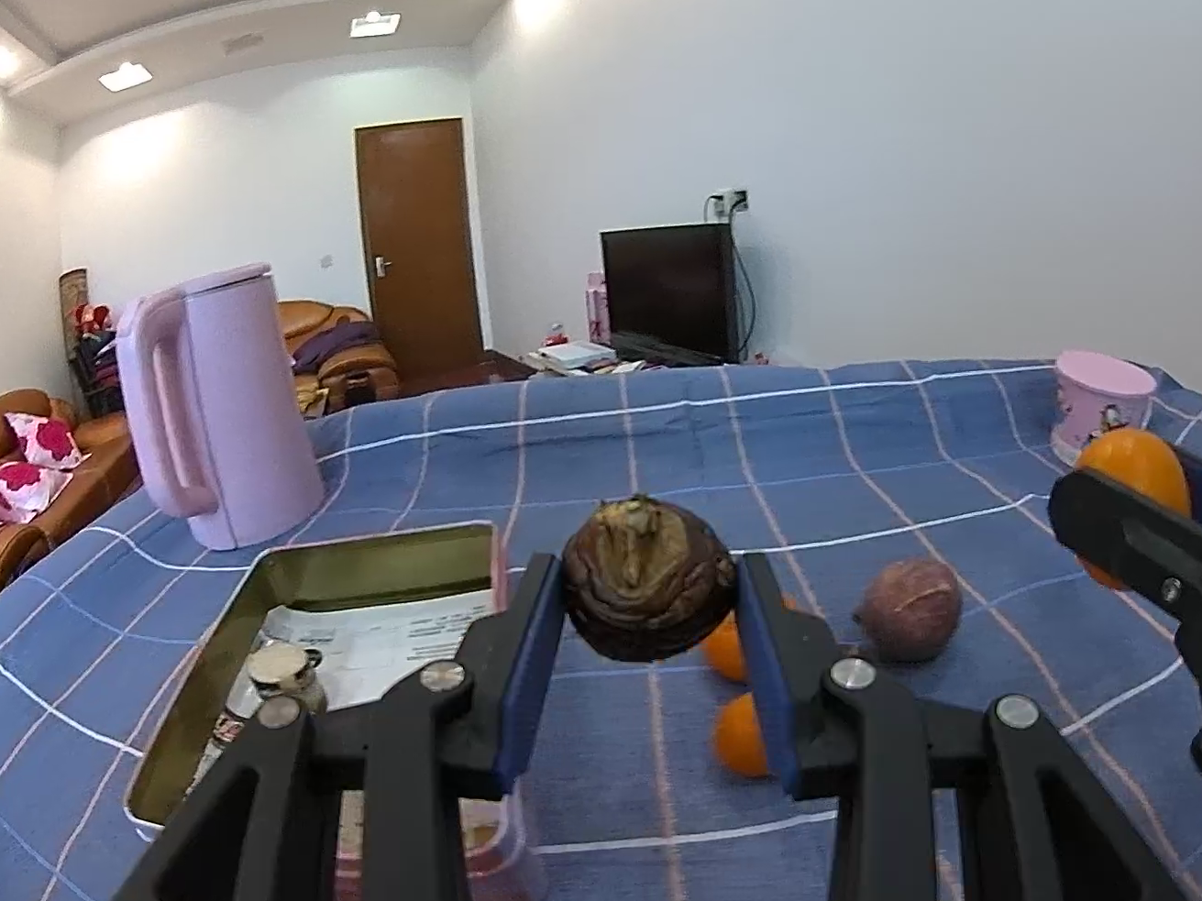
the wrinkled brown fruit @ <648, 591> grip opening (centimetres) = 3.5
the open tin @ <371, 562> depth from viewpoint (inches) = 11.1
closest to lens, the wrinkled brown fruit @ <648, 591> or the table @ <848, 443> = wrinkled brown fruit
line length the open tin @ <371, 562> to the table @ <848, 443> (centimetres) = 36.5
